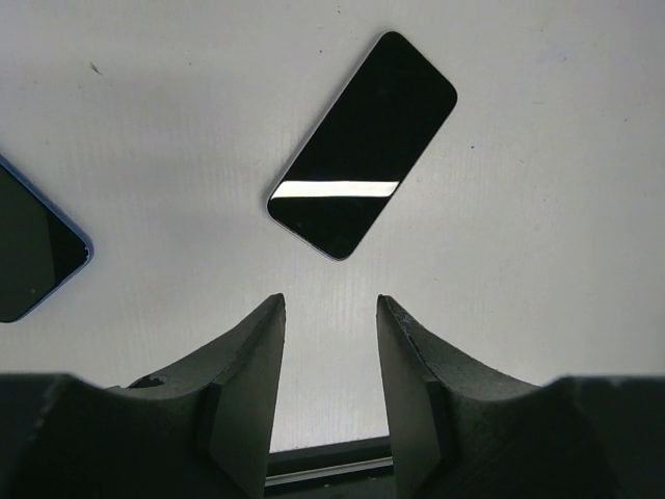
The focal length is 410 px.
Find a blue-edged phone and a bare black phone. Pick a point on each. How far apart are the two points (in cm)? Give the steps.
Blue-edged phone: pixel (31, 250), depth ≈ 23.2 cm
Bare black phone: pixel (362, 146), depth ≈ 27.0 cm
Offset across the image ≈ 20.5 cm
Depth offset = 27.0 - 23.2 = 3.8 cm
Total distance = √(offset across the image² + depth offset²) = √(20.5² + 3.8²) = 20.8 cm
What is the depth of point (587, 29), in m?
0.295
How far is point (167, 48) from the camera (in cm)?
23.4
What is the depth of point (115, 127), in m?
0.237
